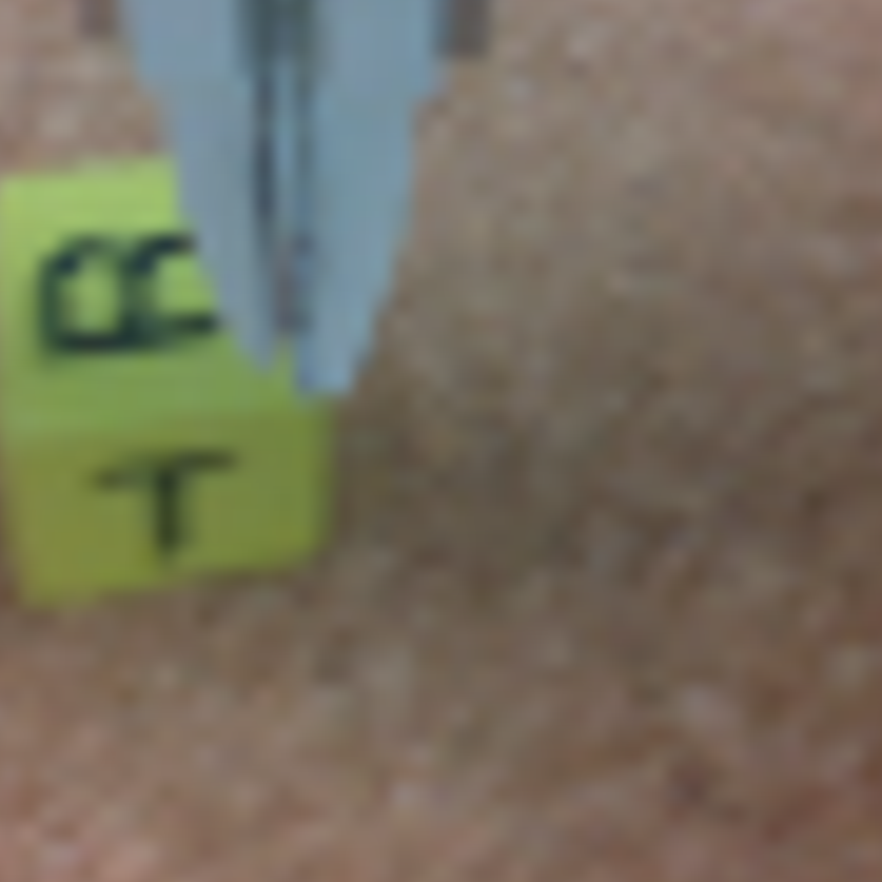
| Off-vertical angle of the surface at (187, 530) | 3° |
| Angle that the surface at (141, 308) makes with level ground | 6° |
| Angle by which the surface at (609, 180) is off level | 0° |
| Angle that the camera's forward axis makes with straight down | 31° |
